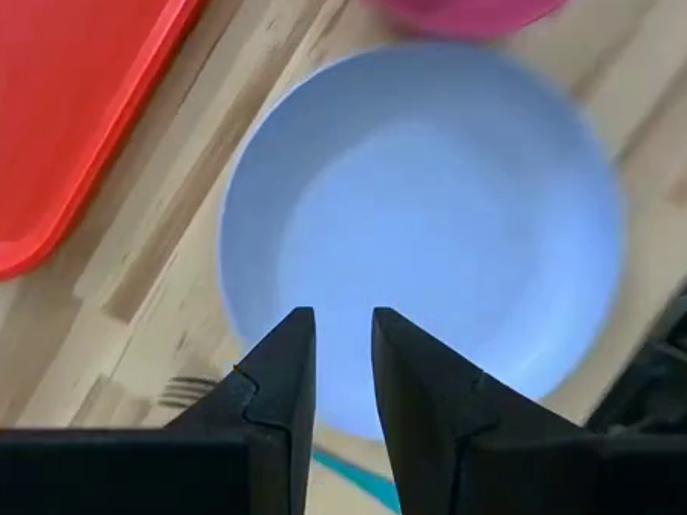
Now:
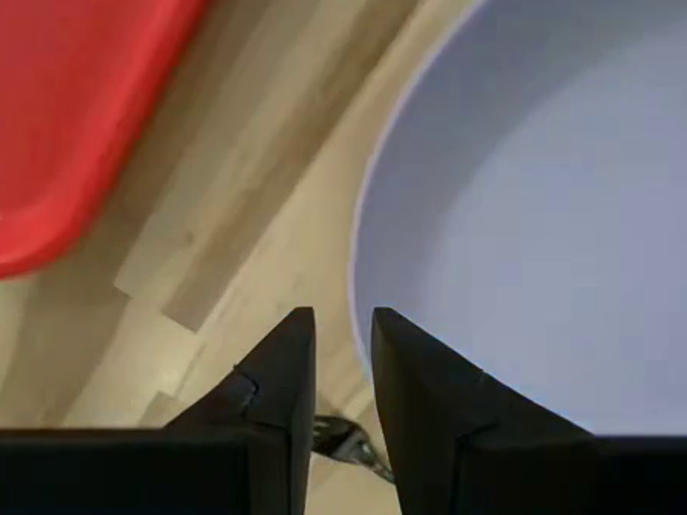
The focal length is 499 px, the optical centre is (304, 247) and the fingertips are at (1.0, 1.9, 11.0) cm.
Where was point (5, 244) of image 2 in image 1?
[3, 258]
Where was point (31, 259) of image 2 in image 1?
[21, 265]
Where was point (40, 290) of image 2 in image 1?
[20, 298]
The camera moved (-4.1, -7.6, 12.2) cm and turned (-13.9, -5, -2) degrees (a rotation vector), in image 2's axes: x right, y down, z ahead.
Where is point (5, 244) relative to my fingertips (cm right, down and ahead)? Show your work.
Match in image 1: (3, 258)
Lens distortion: small
With the camera's turn undone = (3, 258) rotated by (13.9, 5, 2) degrees = (55, 128)
Disparity in y = 128 - 244 = -116 px
Pixels from centre = 128 - 247 = -119 px
Depth = (focal length * move down - pixels from centre * move ahead) / disparity = (499 * (-7.6) - (-119) * 12.2) / (-116) = (-3792.4 - (-1451.8)) / (-116) = -2340.6 / (-116) = 20.2 cm
Right of the camera ≈ -12.3 cm
Down from the camera ≈ -0.1 cm
From the fingertips = (right, down, depth) - fingertips = (-12.3, -0.1, 20.2) - (1.0, 1.9, 11.0) = (-13.3, -2.0, 9.2) cm
Between the fingers? no
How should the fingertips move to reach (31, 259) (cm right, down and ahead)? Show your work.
Match in image 1: (21, 265)
Lens distortion: small
With the camera's turn undone = (21, 265) rotated by (13.9, 5, 2) degrees = (72, 135)
Disparity in y = 135 - 259 = -124 px
Pixels from centre = 135 - 247 = -112 px
Depth = (focal length * move down - pixels from centre * move ahead) / disparity = (499 * (-7.6) - (-112) * 12.2) / (-124) = (-3792.4 - (-1366.4)) / (-124) = -2426 / (-124) = 19.6 cm
Right of the camera = (x - centre x) * depth / focal length = (31 - 304) * 19.6 / 499 = -10.7 cm
Down from the camera = (y - centre y) * depth / focal length = (259 - 247) * 19.6 / 499 = 0.5 cm
From the fingertips = (right, down, depth) - fingertips = (-10.7, 0.5, 19.6) - (1.0, 1.9, 11.0) = (-11.7, -1.4, 8.6) cm
Between the fingers? no
